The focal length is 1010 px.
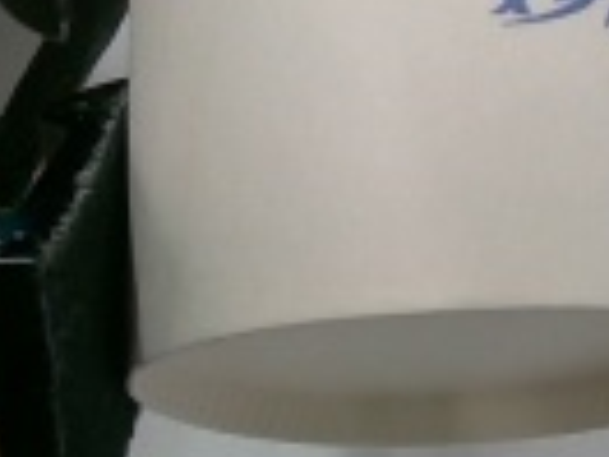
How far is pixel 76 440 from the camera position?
85 mm

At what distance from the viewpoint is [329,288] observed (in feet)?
0.242

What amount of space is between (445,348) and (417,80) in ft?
0.076

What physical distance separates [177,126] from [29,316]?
0.019 meters

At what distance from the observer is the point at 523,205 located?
72 millimetres

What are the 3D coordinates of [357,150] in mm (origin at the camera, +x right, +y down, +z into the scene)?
(4, -6, 74)

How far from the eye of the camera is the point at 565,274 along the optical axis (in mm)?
72

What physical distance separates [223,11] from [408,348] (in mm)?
31

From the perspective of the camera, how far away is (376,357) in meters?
0.086

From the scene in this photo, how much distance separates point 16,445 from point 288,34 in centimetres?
4.0

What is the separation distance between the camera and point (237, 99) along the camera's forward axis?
0.079 m

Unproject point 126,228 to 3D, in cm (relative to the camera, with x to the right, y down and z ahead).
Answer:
(-1.6, 0.0, 9.5)

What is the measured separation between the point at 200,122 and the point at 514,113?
25 millimetres

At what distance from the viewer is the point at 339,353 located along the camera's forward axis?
8.4 cm

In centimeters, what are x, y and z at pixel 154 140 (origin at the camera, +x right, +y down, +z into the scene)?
(-1.3, -0.8, 8.7)

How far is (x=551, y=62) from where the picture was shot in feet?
0.243

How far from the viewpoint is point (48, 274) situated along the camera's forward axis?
0.256 feet
